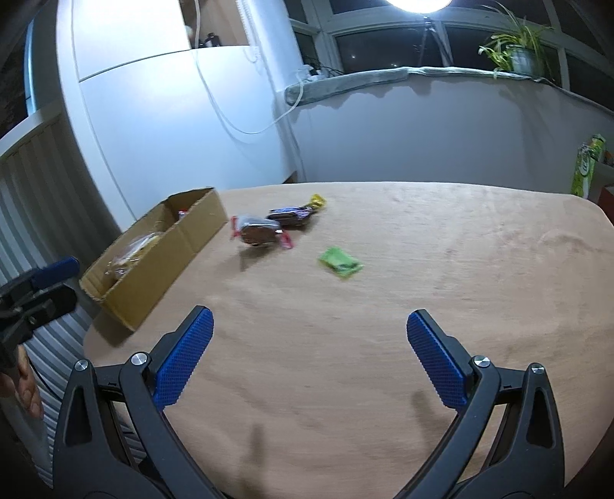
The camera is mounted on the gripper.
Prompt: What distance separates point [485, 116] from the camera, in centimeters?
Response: 47.7

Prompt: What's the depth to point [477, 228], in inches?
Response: 8.8

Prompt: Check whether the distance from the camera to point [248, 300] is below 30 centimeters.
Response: Yep.

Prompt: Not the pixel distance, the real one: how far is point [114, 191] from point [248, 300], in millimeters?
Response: 343

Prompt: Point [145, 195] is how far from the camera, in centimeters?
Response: 38.9

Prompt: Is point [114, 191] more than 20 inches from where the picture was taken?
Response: Nope.

